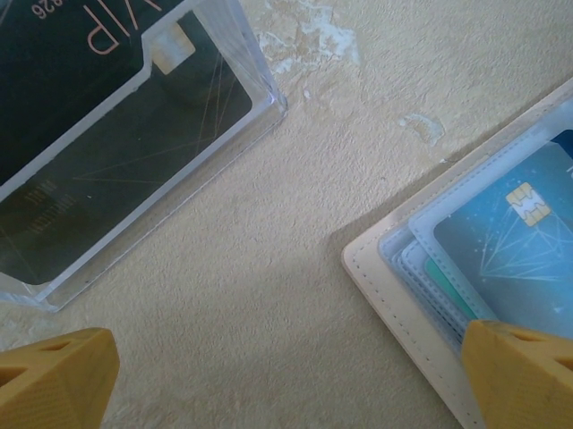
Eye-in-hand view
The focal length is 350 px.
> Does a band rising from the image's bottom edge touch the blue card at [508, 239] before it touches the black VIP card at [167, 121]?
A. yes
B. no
A
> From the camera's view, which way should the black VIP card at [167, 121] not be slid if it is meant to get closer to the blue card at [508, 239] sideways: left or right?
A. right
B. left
B
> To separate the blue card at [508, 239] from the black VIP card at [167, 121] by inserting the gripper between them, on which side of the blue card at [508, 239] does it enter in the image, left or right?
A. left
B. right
A
